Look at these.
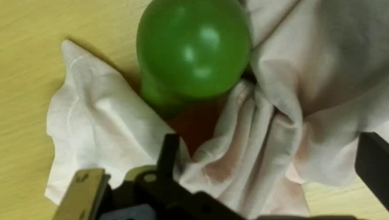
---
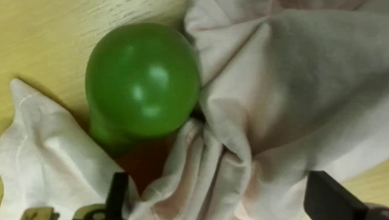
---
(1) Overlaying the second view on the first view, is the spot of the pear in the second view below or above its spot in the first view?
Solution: below
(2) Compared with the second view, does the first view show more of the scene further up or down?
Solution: down
